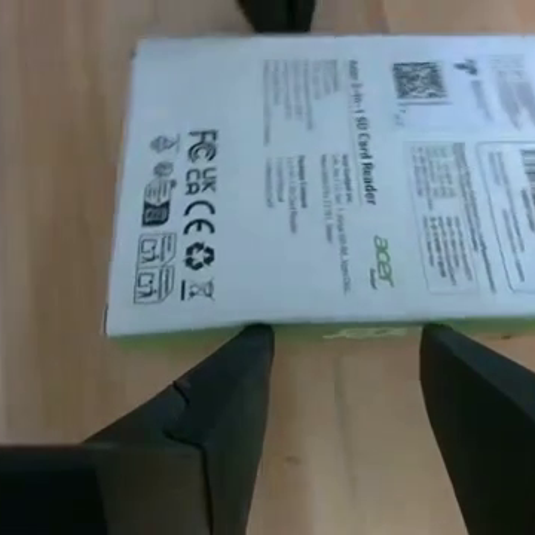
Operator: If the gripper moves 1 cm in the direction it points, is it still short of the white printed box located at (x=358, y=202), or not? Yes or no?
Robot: Yes
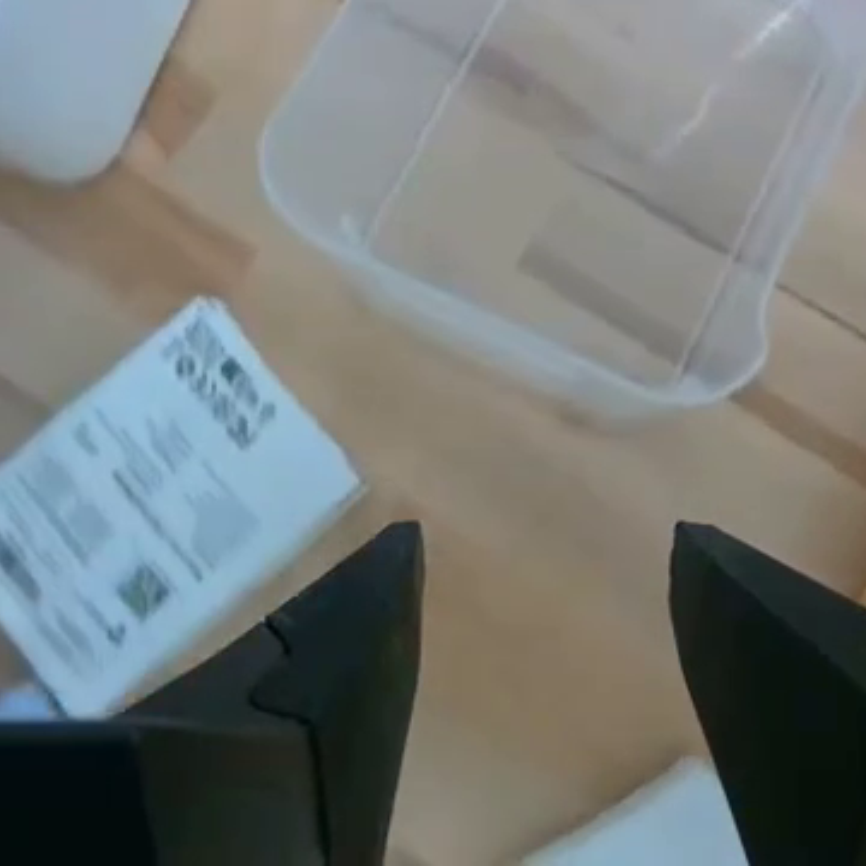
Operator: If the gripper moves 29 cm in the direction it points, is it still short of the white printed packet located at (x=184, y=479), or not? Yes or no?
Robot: No
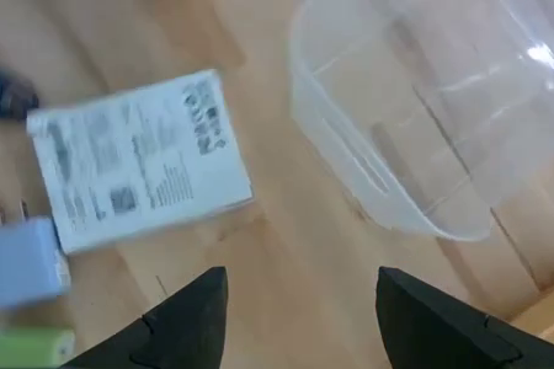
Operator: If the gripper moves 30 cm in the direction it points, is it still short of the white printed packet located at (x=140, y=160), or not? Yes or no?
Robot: No
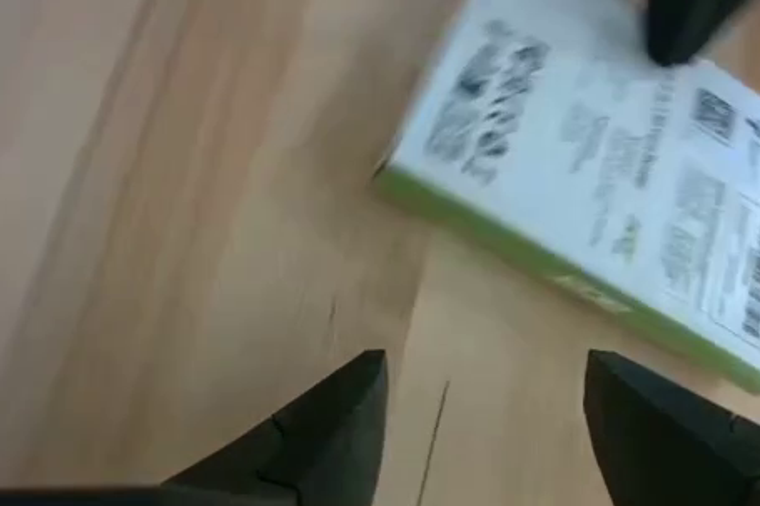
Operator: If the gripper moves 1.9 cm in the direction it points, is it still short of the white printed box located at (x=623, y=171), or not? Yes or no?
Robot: Yes
